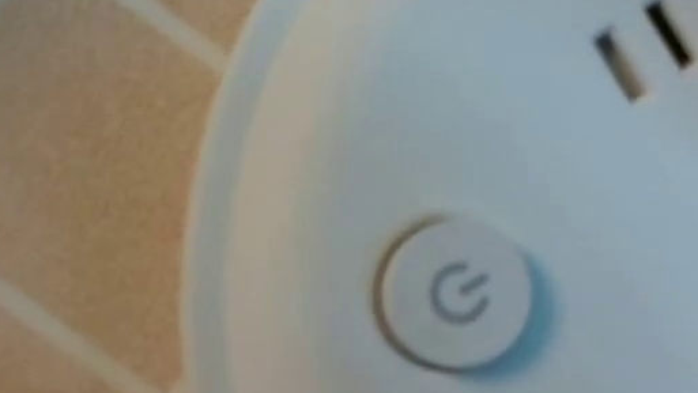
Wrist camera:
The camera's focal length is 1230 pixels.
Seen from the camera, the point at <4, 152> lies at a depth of fifteen centimetres.
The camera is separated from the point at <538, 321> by twelve centimetres.
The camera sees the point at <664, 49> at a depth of thirteen centimetres.
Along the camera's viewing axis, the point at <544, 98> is thirteen centimetres out.
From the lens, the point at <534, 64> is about thirteen centimetres away.
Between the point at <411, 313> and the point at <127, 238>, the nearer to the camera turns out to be the point at <411, 313>.
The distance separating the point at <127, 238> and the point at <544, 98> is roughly six centimetres.
